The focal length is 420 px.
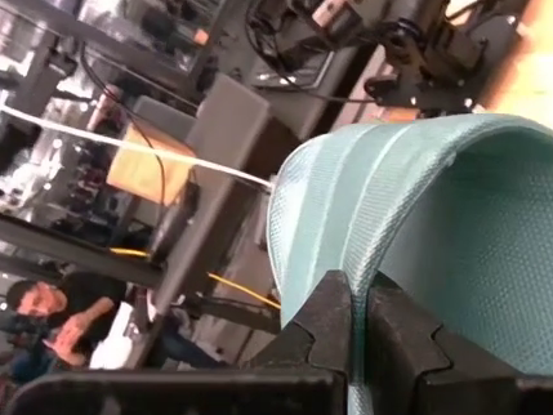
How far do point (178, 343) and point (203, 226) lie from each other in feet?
5.53

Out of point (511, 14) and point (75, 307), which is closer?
point (511, 14)

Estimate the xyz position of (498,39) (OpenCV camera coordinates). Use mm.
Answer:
(264, -201, 474)

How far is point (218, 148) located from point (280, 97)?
173mm

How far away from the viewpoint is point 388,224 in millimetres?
88

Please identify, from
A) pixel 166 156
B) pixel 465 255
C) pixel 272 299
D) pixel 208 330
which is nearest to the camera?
pixel 465 255

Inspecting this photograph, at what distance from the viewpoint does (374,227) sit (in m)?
0.09

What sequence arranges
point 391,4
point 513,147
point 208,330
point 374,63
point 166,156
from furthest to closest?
point 208,330
point 166,156
point 374,63
point 391,4
point 513,147

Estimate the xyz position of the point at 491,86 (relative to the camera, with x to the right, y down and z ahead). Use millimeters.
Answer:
(255, -143, 474)

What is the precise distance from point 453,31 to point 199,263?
57.8 centimetres

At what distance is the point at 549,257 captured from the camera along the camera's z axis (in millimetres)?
124

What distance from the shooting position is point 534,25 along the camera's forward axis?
1.501ft

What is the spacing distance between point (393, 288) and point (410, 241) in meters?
0.06

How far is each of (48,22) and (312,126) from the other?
0.42 metres

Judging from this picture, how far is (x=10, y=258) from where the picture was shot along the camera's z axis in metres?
2.88

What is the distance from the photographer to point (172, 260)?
861 mm

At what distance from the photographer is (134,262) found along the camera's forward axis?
858 millimetres

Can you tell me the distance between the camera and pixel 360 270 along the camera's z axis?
0.09 metres

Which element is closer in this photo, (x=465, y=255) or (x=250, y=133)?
(x=465, y=255)

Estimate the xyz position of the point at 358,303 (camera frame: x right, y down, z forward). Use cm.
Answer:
(1.7, 2.0, 8.6)

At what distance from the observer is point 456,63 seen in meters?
0.48

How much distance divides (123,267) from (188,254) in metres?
0.15

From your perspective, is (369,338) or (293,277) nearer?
(369,338)
